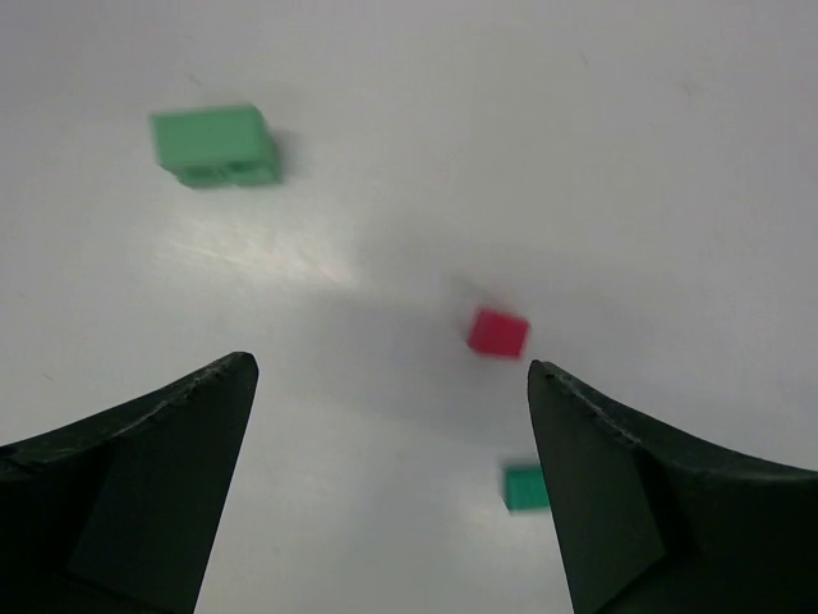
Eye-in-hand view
**Question:** Working right-to-left across the frame, which of the red block at pixel [499, 333] and the green block at pixel [223, 146] gets handled last, the red block at pixel [499, 333] or the green block at pixel [223, 146]?
**Answer:** the green block

**Question:** Cropping away the lower part of the picture bit by bit, which of the green block at pixel [223, 146] or the red block at pixel [499, 333] is the last to remain?
**Answer:** the green block

**Question:** Viewing the camera frame correctly, on which side of the gripper is the green block at pixel [223, 146], right or left?
**Answer:** left

